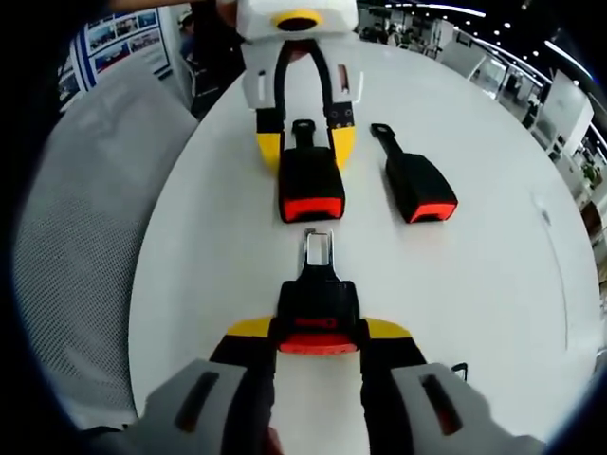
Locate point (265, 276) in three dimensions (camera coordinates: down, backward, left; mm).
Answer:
(32, -142, 33)

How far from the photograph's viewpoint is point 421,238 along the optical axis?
15.3cm

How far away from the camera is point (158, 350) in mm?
109

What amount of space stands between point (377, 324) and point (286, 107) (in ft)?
1.004

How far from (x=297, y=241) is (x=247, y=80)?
142 mm

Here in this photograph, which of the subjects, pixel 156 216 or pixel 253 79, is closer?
pixel 253 79

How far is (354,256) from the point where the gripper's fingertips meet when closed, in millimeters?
57

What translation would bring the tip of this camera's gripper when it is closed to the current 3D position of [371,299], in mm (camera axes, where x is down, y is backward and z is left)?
(-15, -6, -39)

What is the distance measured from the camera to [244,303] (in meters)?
0.132

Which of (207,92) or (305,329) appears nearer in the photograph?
(305,329)

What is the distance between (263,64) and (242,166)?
111 millimetres

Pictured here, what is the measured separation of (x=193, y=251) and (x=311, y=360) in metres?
0.128

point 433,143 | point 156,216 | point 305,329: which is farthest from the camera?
point 433,143

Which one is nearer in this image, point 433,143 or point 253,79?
point 253,79

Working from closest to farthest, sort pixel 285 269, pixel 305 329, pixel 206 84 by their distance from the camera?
pixel 305 329 < pixel 285 269 < pixel 206 84

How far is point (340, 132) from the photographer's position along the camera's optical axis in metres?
0.153

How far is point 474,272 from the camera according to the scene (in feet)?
0.443

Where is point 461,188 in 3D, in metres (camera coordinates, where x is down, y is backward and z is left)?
(-0.052, -0.183, -0.176)

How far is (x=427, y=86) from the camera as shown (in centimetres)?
36.7

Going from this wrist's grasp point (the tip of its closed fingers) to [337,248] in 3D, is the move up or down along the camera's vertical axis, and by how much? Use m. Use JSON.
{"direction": "up", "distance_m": 0.050}

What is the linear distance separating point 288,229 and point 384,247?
0.254ft

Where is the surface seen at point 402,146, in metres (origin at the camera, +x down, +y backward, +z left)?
(-0.107, -0.214, -0.114)

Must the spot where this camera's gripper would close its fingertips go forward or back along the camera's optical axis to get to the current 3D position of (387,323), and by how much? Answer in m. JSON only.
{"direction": "back", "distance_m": 0.032}

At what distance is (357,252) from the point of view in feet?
0.490

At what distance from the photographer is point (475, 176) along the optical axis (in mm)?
194

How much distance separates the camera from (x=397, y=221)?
0.162m

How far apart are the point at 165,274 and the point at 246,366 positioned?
0.132m
